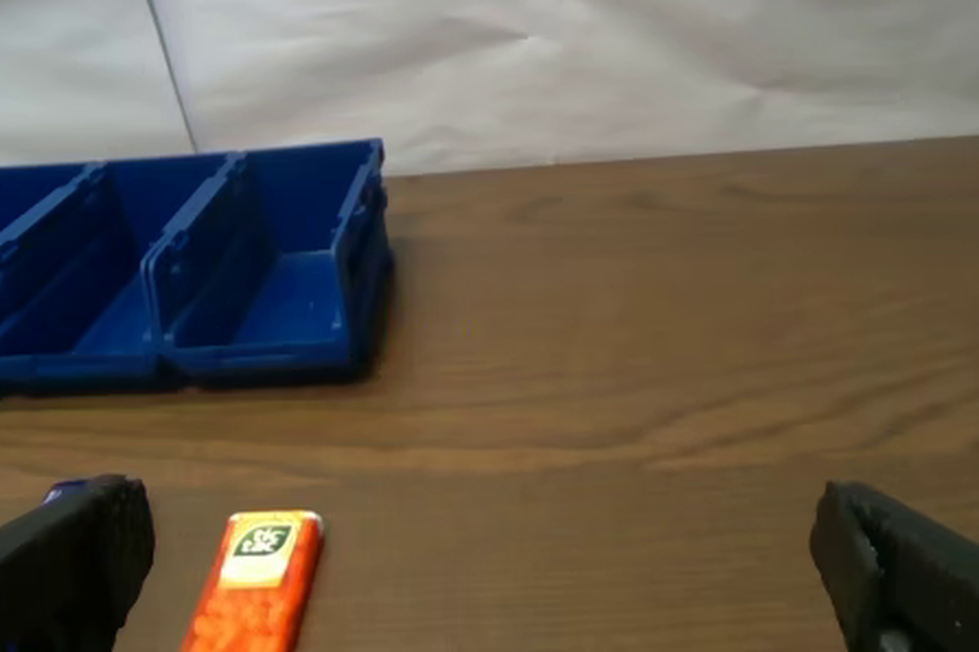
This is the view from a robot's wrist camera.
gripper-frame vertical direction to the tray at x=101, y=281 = down
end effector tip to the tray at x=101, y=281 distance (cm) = 44
